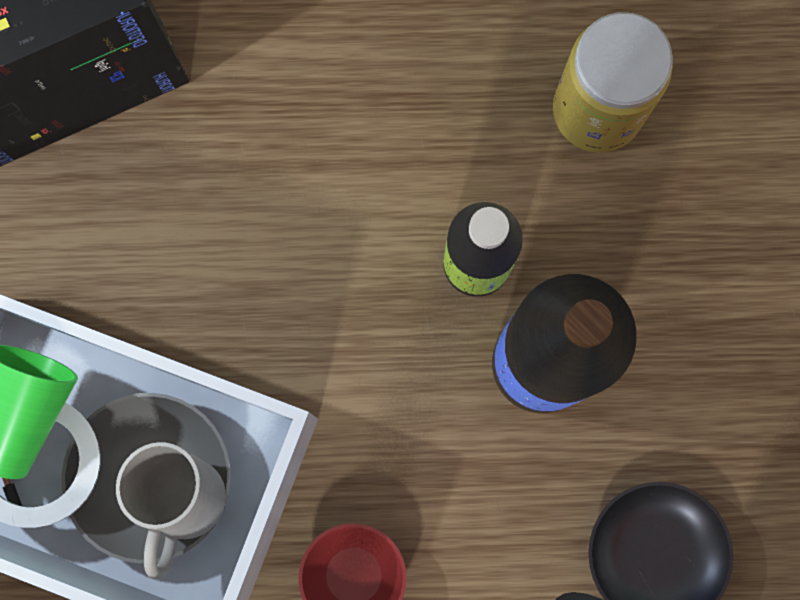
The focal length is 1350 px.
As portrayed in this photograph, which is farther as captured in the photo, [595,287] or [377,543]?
[377,543]

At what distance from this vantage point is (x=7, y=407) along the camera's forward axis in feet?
3.40

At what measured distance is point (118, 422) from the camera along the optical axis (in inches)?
45.53

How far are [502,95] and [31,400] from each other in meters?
0.49

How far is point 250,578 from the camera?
1.10m

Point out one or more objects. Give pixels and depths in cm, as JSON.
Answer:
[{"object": "mug", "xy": [166, 495], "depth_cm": 112.9}, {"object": "plug", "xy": [11, 492], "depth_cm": 115.8}]

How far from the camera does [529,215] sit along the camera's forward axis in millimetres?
1202

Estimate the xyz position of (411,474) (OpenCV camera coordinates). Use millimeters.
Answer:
(10, 152, 1172)

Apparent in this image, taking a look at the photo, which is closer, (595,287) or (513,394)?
(595,287)

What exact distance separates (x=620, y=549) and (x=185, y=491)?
37.5cm

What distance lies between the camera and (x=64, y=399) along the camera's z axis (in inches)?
41.79

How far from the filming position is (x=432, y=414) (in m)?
1.18

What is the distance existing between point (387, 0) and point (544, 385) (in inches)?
17.79

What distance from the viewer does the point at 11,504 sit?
1092 millimetres

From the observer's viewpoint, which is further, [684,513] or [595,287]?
[684,513]

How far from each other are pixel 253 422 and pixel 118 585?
17.7 centimetres

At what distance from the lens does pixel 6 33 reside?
1.01 meters

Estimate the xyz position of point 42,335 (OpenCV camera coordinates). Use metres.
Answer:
(-0.315, 0.031, 1.186)
